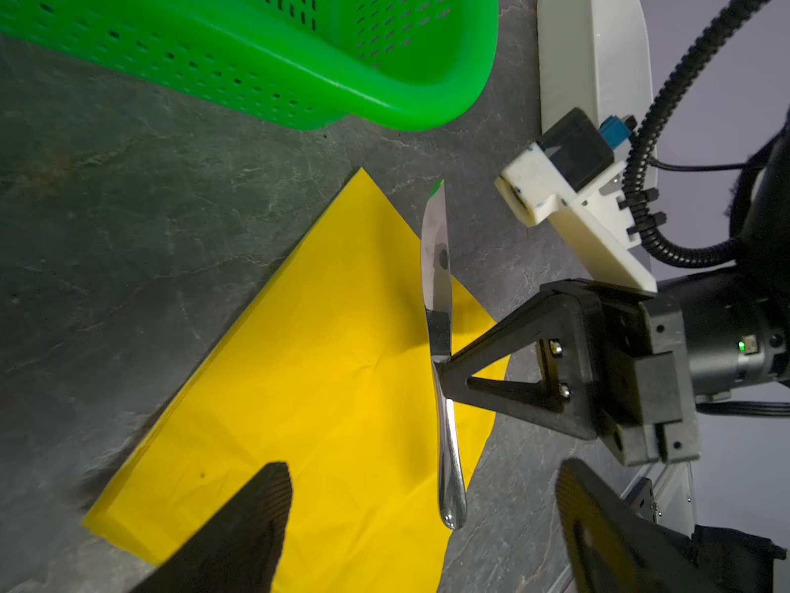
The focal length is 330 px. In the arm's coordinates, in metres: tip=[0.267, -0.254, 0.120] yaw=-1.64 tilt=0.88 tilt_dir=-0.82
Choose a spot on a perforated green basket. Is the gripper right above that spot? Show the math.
Perforated green basket: at (244, 66)
Where the gripper would land: (285, 419)
Offset right in the image: about -0.046 m
Offset up in the image: about 0.106 m
Image right, in the arm's axes = (cos(yaw), sin(yaw)) = (cos(-1.64), sin(-1.64)) = (-0.069, -0.998)
Image up, in the arm's axes = (-sin(yaw), cos(yaw)) = (0.998, -0.069)
Move = offset right * image right + offset up * image up = -0.046 * (-0.069, -0.998) + 0.106 * (0.998, -0.069) = (0.109, 0.039) m
New position = tip + move = (0.267, -0.254) + (0.109, 0.039) = (0.376, -0.215) m
Length of the move = sqrt(0.109^2 + 0.039^2) = 0.116 m
Lined up (within 0.02 m)? 0.116 >= 0.02, so no
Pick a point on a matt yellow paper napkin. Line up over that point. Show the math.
Matt yellow paper napkin: at (296, 384)
Where the gripper would land: (285, 419)
Offset right in the image: about 0.005 m
Offset up in the image: about 0.015 m
Image right, in the arm's axes = (cos(yaw), sin(yaw)) = (cos(-1.64), sin(-1.64)) = (-0.069, -0.998)
Image up, in the arm's axes = (-sin(yaw), cos(yaw)) = (0.998, -0.069)
Move = offset right * image right + offset up * image up = 0.005 * (-0.069, -0.998) + 0.015 * (0.998, -0.069) = (0.015, -0.006) m
New position = tip + move = (0.267, -0.254) + (0.015, -0.006) = (0.282, -0.260) m
Length of the move = sqrt(0.015^2 + (-0.006)^2) = 0.016 m
Lined up already (within 0.02 m)? 0.016 < 0.02, so yes
